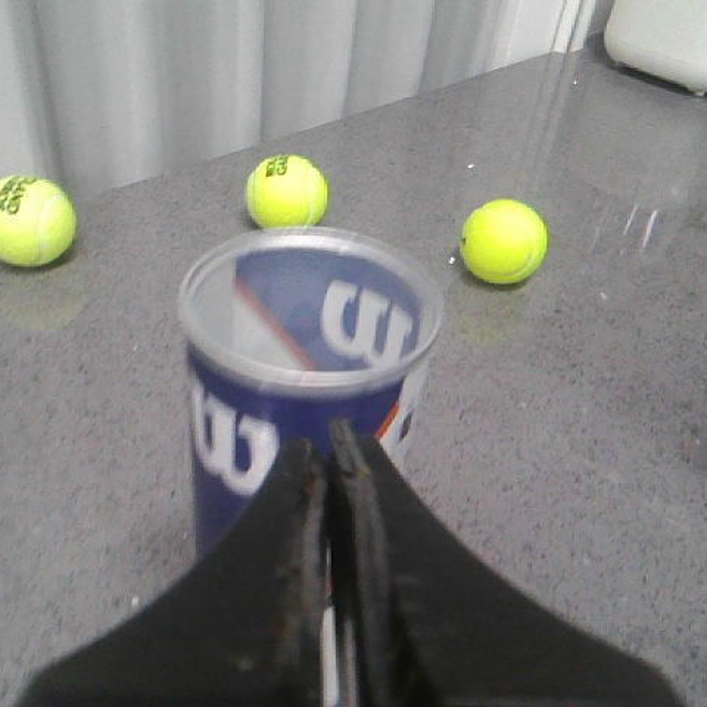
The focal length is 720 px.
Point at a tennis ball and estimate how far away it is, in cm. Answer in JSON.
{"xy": [24, 217], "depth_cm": 48.3}
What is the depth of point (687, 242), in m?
0.679
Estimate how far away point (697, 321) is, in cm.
58.4
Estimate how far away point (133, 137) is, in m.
0.636
